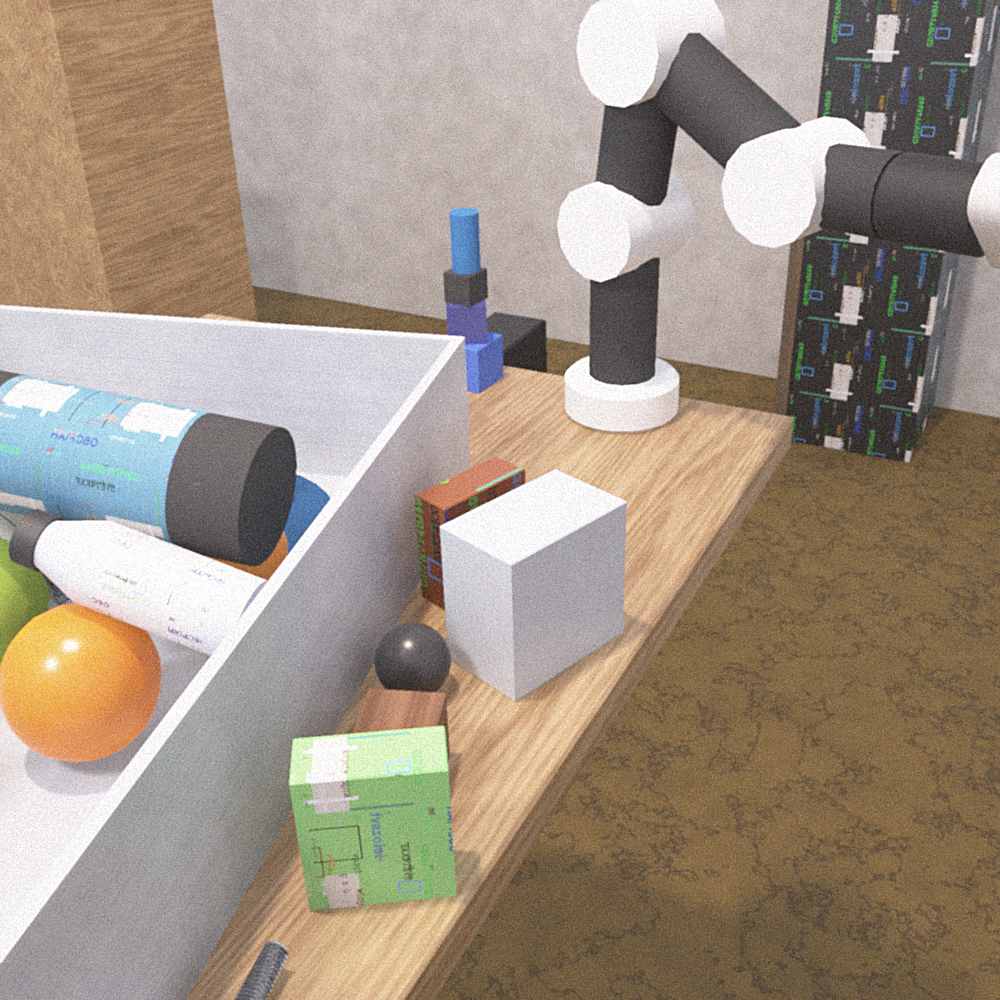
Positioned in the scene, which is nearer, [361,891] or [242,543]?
[361,891]

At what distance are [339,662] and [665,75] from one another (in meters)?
0.46

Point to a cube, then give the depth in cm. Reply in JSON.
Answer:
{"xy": [467, 322], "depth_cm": 98.3}

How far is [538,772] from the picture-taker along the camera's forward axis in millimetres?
590

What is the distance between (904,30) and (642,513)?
1.93 m

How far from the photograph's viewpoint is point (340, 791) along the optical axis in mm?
484

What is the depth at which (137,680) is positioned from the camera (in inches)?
22.81

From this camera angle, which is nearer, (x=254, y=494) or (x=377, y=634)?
(x=254, y=494)

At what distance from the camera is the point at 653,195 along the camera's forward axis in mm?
849

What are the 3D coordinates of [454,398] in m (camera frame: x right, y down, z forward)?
(-0.031, -0.070, 0.786)

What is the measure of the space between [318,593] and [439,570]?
138mm

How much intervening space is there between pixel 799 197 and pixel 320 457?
0.39 m

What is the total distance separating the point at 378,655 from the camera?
62.9 cm

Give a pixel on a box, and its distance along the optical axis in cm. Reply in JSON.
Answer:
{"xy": [534, 581], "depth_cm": 61.3}

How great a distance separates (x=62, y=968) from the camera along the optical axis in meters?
0.39

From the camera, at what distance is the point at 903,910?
5.270 feet

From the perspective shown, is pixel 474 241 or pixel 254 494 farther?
pixel 474 241

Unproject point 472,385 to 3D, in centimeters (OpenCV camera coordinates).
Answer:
(-2.4, -10.0, 100.1)

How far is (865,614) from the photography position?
7.281 feet
